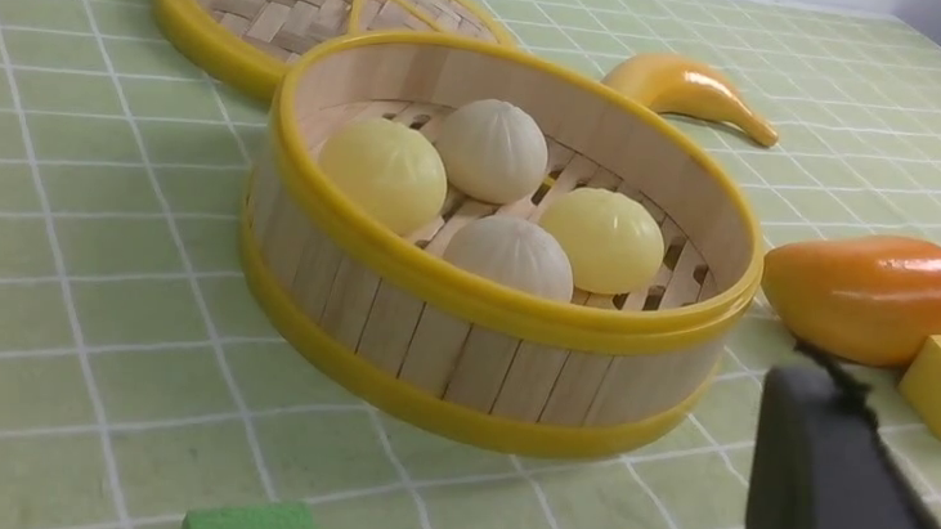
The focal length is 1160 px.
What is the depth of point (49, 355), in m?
0.400
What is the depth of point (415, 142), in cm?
48.6
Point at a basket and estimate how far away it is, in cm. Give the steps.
Location: (529, 375)
Edges: (261, 154), (722, 340)
Span in pixels = sqrt((722 - 261)^2 + (340 - 154)^2) = 497 px
Physical span ≈ 19.4 cm
Depth = focal length * physical span / span in pixels = 1160 * 19.4 / 497 = 45.3 cm
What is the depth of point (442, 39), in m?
0.579
